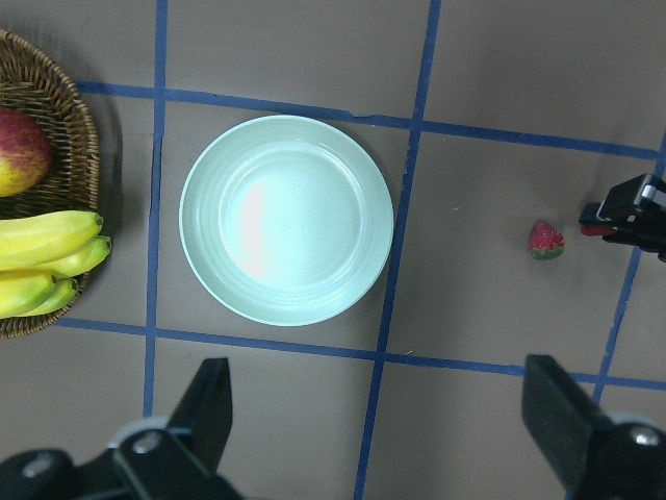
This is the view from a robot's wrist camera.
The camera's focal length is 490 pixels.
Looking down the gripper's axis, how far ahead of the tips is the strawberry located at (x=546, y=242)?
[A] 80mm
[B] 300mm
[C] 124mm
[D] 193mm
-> [B]
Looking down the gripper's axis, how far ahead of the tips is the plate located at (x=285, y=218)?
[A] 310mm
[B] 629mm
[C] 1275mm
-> [A]
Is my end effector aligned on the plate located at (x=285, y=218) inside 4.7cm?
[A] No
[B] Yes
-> [A]
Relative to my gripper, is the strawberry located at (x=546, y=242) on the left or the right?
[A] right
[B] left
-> [A]
